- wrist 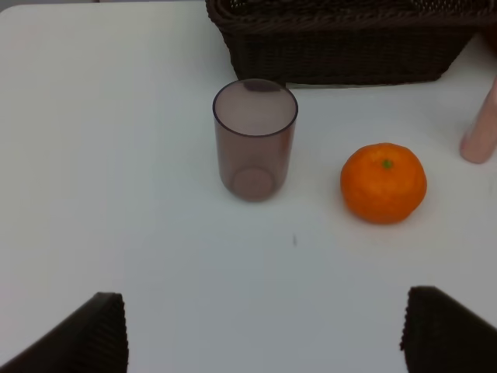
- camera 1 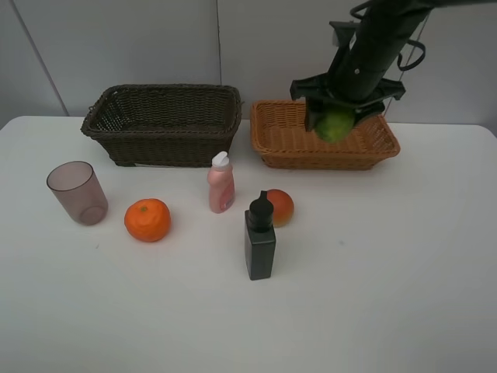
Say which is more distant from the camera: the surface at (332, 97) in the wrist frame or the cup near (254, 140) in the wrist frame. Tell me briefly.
Farther: the surface at (332, 97) in the wrist frame

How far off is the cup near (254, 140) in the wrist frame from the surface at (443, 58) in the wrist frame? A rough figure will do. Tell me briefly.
I get 265 mm.

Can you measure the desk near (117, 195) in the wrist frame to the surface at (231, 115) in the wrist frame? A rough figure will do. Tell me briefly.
Just about 133 mm.

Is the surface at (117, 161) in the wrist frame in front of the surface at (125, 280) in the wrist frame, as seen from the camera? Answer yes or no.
No

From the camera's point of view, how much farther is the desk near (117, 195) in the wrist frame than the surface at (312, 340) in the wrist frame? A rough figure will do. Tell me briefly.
77 mm more distance.

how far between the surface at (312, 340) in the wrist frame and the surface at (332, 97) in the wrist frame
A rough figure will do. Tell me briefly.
That's roughly 274 mm.

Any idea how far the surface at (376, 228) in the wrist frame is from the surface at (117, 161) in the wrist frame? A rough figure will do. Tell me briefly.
It comes to 257 mm.

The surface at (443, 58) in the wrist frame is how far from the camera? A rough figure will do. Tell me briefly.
507 mm.

